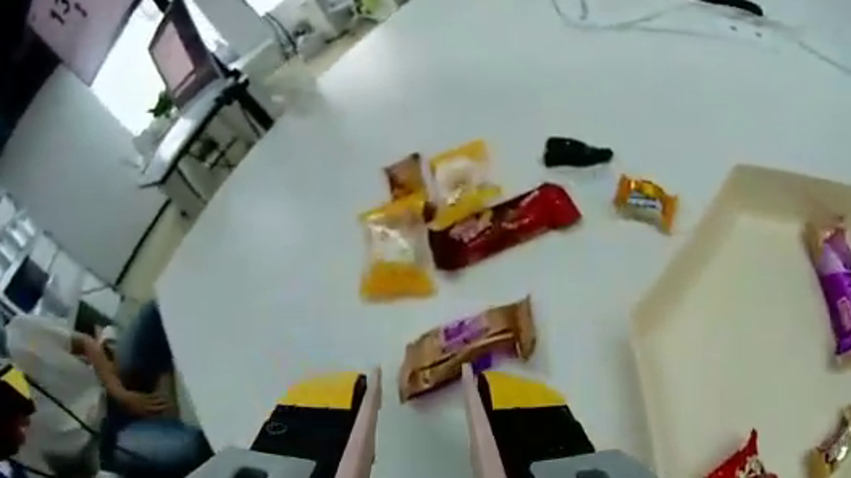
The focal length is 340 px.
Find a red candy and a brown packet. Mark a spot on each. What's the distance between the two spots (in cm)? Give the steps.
Red candy: pixel (522, 218), depth ≈ 20.1 cm
Brown packet: pixel (504, 328), depth ≈ 15.7 cm
Gap in the image plane ≈ 5.7 cm
Depth gap = 20.1 − 15.7 = 4.4 cm
Distance = √(gap in the image plane² + depth gap²) = √(5.7² + 4.4²) = 7.2 cm
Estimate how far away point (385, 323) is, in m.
0.214
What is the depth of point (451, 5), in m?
0.575
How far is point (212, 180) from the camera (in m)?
2.492
